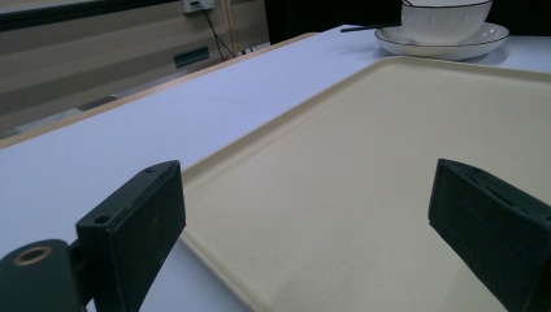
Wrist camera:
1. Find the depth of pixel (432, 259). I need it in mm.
Close to 152 millimetres.
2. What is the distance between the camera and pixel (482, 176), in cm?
Approximately 7.8 centimetres.
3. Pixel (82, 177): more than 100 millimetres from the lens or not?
yes
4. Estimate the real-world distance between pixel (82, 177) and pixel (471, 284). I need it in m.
Approximately 0.298 metres.
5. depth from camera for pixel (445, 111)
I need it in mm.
Depth: 278 millimetres.
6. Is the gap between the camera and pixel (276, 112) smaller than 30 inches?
yes
